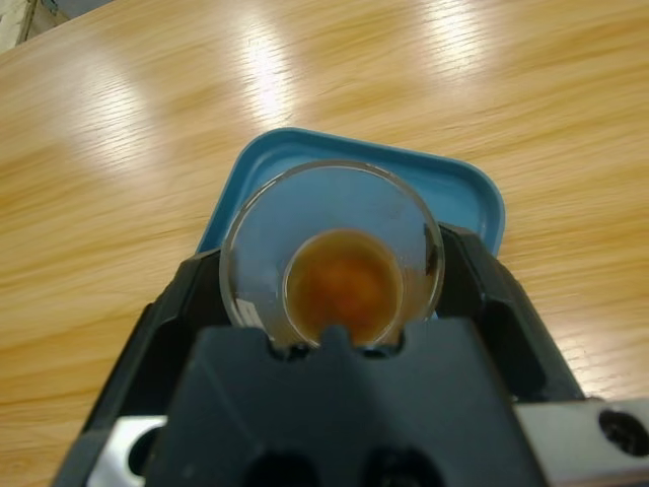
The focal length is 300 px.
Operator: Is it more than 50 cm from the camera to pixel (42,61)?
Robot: no
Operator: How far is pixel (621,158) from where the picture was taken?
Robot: 17.1 cm
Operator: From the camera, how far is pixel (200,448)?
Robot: 4.2 cm
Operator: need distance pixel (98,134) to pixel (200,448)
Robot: 32.2 cm
